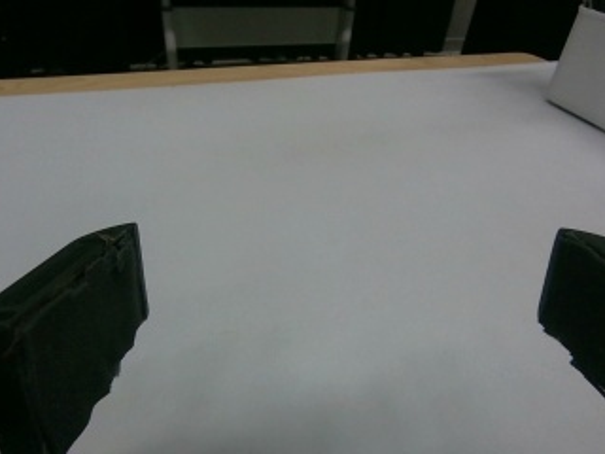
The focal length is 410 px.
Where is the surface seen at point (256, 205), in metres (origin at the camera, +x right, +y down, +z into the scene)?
(-0.029, -0.014, 0.263)

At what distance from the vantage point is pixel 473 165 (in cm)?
33.0

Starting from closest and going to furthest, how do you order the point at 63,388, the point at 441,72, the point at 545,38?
the point at 63,388
the point at 441,72
the point at 545,38

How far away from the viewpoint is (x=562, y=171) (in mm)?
337

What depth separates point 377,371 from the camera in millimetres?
179

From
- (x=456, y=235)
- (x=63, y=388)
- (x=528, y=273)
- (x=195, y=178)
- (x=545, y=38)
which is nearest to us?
(x=63, y=388)

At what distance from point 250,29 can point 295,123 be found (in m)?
1.50

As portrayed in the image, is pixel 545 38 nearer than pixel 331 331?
No

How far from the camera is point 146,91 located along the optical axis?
1.246 ft

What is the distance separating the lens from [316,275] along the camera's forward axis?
0.725 ft

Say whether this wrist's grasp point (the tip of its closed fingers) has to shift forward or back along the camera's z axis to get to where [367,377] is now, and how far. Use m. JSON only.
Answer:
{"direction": "forward", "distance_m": 0.063}

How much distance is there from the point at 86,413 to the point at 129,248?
29 millimetres

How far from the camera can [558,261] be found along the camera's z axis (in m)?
0.09

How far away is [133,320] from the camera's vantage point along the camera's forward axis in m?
0.08

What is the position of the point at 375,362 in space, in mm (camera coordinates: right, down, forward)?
(33, 60, 183)

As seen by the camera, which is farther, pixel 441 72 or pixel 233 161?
pixel 441 72

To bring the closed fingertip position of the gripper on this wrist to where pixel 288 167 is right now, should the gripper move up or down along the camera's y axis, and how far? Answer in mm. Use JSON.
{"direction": "up", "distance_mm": 51}

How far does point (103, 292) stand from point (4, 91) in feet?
1.41

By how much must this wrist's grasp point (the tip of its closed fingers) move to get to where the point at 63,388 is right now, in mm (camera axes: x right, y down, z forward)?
(-47, 17, -51)

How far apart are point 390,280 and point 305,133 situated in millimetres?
169

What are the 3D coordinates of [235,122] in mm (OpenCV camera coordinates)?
(-57, -89, 349)

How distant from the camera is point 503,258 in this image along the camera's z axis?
245mm

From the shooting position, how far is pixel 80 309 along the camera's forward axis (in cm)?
6.6

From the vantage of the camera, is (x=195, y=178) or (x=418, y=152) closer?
(x=195, y=178)

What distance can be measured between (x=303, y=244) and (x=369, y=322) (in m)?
0.06

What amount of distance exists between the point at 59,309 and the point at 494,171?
331mm

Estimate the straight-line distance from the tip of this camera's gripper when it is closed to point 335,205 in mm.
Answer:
159
